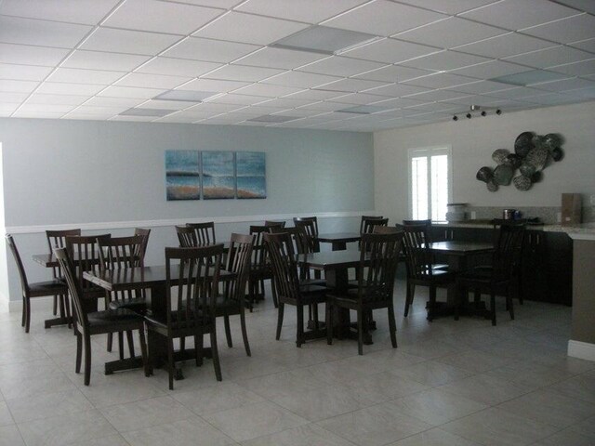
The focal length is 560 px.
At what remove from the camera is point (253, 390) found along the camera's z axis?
3.87 metres

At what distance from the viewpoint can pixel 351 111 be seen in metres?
7.42

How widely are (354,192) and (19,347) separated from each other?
6.14 m

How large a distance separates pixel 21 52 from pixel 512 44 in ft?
11.9

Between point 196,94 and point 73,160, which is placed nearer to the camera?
point 196,94

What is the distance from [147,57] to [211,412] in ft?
8.67

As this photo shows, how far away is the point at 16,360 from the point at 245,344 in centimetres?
195

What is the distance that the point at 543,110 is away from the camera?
7367 mm

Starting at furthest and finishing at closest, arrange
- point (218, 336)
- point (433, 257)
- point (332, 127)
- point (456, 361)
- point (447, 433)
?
point (332, 127) > point (433, 257) > point (218, 336) > point (456, 361) > point (447, 433)

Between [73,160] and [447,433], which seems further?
[73,160]

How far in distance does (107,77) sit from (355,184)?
565 centimetres

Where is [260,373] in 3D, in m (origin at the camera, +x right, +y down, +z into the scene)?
(-0.28, 1.14, 4.23)

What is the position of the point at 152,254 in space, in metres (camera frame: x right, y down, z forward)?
(-2.04, 0.44, 7.93)

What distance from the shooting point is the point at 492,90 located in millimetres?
6148

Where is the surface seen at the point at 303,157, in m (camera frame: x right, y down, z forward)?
(0.10, -1.08, 9.26)

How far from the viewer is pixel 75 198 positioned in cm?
741

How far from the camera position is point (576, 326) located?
4.48m

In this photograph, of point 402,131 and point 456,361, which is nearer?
point 456,361

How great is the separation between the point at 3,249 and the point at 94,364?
12.0ft

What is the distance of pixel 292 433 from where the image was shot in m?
3.16

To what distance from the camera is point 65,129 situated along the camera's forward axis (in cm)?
731

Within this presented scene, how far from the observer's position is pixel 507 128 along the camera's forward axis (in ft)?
25.7

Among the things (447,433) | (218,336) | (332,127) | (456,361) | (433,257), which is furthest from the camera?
(332,127)
